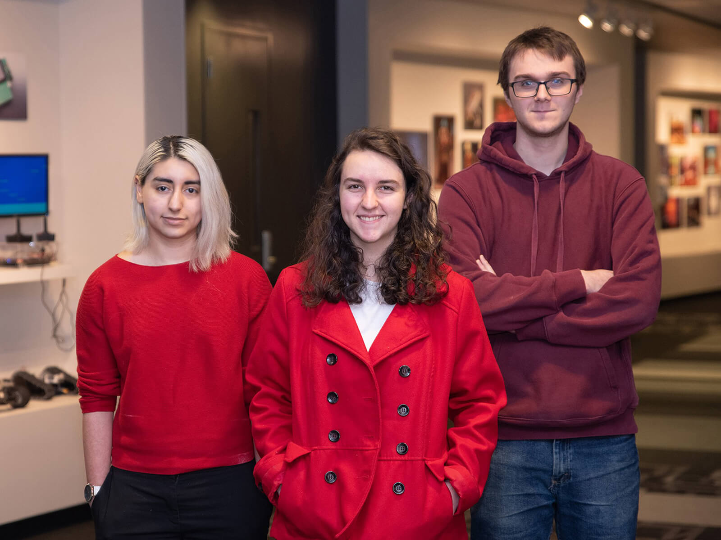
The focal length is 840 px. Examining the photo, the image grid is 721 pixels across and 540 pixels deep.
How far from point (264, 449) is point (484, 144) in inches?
39.1

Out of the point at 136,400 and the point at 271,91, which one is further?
the point at 271,91

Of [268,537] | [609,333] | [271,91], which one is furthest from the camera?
[271,91]

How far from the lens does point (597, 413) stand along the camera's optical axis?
79.7 inches

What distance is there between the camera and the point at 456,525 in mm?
1868

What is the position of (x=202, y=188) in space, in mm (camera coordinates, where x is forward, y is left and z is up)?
(2094, 396, 205)

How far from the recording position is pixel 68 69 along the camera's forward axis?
4.42 meters

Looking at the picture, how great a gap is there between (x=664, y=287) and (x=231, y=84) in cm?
809

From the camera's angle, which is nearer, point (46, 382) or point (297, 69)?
point (46, 382)

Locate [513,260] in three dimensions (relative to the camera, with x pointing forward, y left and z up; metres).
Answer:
(2.14, -0.39, 0.02)

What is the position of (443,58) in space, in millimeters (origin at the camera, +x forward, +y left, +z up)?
(8289, -824, 2098)

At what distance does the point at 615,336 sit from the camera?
2.04 m

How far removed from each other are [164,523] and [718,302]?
10.7 m

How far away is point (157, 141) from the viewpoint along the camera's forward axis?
2127 mm

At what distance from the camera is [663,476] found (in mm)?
4918

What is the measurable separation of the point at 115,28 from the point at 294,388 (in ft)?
9.82

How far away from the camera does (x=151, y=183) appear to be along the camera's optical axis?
209 centimetres

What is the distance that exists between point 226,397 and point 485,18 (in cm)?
660

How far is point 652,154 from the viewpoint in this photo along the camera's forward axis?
10.8m

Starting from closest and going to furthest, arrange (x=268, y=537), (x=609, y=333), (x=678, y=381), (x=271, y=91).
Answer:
(x=609, y=333) < (x=268, y=537) < (x=271, y=91) < (x=678, y=381)

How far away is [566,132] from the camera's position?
2164 mm

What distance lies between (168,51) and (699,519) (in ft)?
11.7

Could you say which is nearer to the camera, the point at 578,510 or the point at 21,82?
the point at 578,510
